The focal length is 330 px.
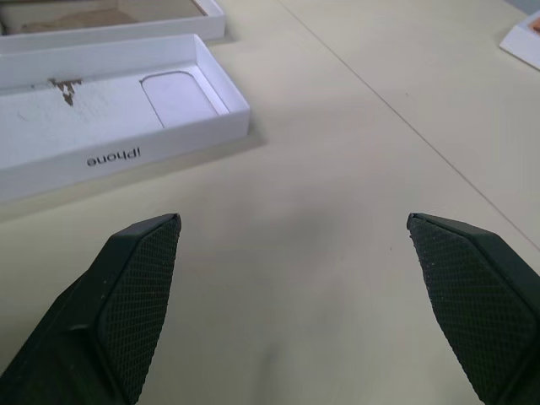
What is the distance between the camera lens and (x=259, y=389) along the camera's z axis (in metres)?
0.15

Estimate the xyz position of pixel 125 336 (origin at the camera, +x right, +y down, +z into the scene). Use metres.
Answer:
(-0.028, 0.026, 0.064)

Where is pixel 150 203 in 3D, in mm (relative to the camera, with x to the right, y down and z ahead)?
(-71, 1, 204)

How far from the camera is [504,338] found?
63 millimetres

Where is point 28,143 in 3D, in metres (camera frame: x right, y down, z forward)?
(-0.158, -0.039, 0.216)

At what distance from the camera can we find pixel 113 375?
0.199ft

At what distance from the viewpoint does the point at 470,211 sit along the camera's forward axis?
0.24 meters

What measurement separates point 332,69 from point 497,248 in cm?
29.5

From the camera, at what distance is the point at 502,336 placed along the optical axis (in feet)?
0.21

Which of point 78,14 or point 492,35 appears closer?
point 78,14

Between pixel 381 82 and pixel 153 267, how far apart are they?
31.9 cm

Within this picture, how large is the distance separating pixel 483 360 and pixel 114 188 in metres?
0.20

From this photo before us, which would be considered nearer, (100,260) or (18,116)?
(100,260)

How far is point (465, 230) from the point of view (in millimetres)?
79

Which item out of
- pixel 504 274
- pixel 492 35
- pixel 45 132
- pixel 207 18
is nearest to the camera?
pixel 504 274

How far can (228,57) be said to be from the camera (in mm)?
310

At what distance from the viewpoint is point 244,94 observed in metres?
0.28

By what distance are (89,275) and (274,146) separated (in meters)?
0.20

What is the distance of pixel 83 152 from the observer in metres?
0.19

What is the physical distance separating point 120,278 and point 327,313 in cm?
13.3

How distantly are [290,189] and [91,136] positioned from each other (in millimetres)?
143

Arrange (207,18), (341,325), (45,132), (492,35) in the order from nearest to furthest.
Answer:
(341,325)
(45,132)
(207,18)
(492,35)

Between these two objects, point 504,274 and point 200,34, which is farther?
point 200,34
